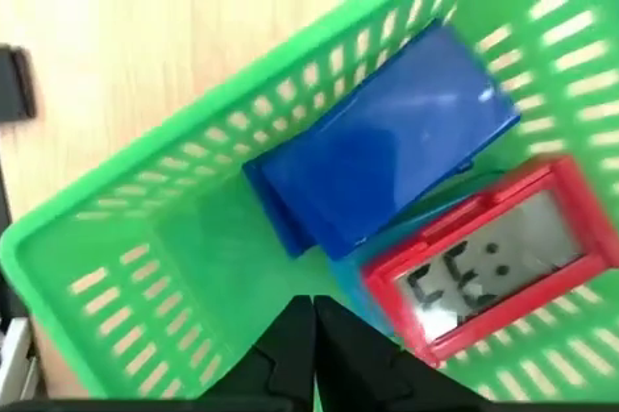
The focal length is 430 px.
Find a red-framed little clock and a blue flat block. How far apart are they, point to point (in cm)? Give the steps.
Red-framed little clock: at (493, 269), depth: about 11.3 cm
Blue flat block: at (386, 132), depth: about 11.2 cm
Offset across the image: about 4.6 cm
Depth offset = 11.3 - 11.2 = 0.1 cm
Straight-line distance = sqrt(offset across the image^2 + depth offset^2) = sqrt(4.6^2 + 0.1^2) = 4.6 cm
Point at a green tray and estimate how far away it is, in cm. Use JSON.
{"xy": [109, 225], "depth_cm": 13.3}
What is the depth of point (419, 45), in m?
0.11
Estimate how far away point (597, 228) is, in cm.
10.3
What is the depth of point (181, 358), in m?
0.14
